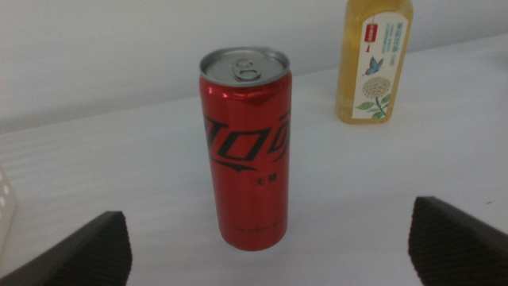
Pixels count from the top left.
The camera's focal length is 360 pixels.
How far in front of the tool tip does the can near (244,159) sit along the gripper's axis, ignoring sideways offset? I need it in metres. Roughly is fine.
0.10 metres

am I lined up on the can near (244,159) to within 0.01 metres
No

